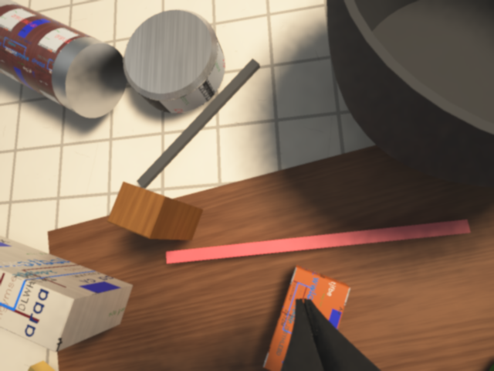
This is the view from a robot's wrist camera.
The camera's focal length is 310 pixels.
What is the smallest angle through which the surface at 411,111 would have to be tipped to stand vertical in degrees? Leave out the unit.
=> 0
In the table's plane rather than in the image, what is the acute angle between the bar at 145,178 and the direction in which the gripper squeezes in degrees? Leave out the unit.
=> 46
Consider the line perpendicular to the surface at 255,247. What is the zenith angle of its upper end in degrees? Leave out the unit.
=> 0
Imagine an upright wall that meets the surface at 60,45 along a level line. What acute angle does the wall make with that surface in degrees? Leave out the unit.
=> 77
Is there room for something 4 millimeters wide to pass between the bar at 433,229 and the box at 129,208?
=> yes
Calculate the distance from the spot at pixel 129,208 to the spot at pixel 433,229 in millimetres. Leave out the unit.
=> 208
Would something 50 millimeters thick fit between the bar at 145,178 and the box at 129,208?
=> no
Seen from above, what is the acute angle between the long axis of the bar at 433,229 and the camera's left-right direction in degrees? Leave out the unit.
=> 6
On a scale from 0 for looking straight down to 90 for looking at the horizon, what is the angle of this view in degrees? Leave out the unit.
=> 15
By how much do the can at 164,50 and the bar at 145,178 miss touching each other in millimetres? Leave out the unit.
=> 3
